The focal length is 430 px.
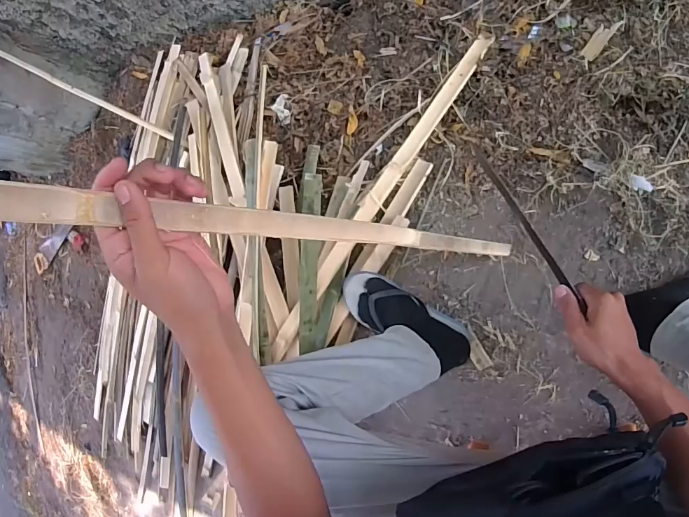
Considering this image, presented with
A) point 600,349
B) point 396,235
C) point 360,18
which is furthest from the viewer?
point 360,18

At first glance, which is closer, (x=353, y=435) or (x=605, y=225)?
(x=353, y=435)

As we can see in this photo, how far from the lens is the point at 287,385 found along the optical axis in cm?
53.1

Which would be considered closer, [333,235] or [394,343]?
[333,235]

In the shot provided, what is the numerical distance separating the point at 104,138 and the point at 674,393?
149.5 cm

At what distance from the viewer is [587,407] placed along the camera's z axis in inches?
25.50

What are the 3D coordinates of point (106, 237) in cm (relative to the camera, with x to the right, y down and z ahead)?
(-17.0, -1.1, 27.5)

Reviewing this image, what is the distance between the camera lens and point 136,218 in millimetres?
262

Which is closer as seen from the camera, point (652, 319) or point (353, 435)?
point (353, 435)

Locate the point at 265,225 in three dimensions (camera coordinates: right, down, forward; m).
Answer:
(-0.069, -0.028, 0.373)

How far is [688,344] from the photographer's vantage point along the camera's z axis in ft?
1.487

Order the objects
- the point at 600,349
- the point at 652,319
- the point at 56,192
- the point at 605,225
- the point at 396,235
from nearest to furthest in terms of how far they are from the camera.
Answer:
the point at 56,192
the point at 600,349
the point at 396,235
the point at 652,319
the point at 605,225

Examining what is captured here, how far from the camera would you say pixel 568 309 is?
0.440 metres

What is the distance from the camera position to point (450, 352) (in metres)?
0.702

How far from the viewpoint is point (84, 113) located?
1.173 m

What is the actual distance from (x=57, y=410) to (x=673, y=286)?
202.8 centimetres

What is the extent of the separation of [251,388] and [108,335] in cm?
106.1

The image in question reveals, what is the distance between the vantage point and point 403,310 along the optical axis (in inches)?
29.99

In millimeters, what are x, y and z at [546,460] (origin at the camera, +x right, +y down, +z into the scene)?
(158, 167, 293)

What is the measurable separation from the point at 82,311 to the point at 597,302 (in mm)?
1536

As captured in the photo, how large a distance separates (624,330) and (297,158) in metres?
0.732

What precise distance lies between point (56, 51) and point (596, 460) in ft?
5.110

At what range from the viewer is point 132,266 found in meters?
0.270
